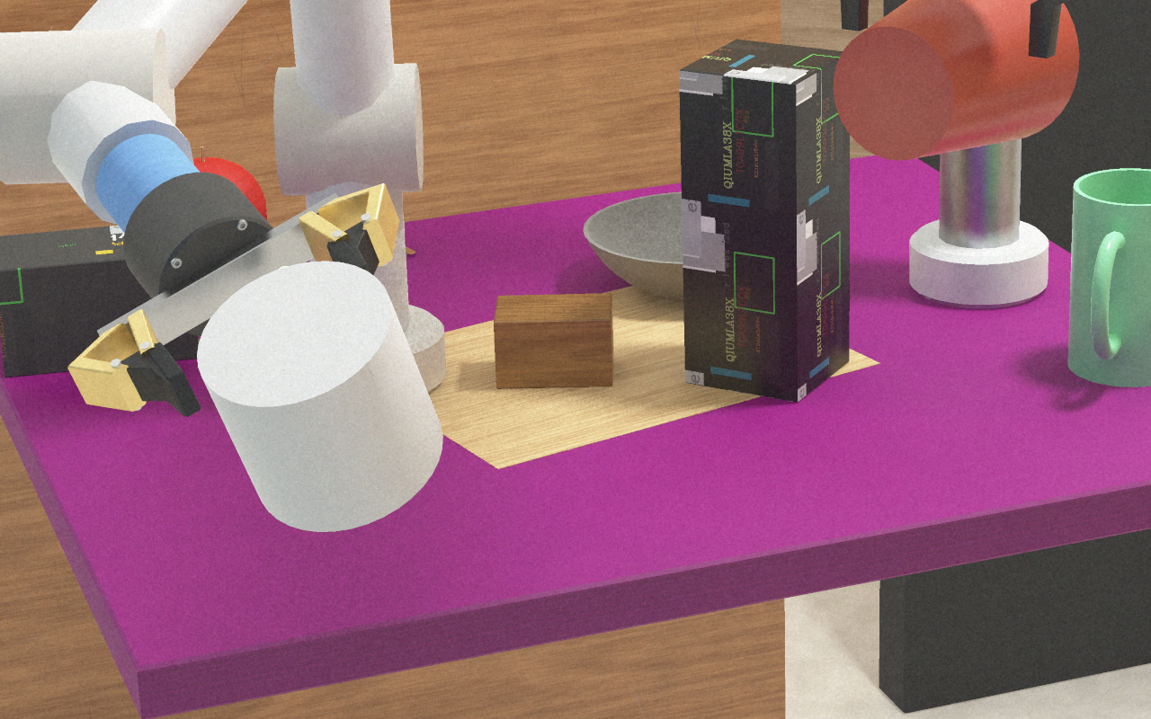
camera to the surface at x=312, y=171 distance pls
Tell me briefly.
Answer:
Close to 1.68 m.
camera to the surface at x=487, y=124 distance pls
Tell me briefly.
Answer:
Close to 2.32 m.
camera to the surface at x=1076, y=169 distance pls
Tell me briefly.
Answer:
Close to 2.92 m.
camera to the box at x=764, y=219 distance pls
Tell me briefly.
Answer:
Close to 1.68 m.
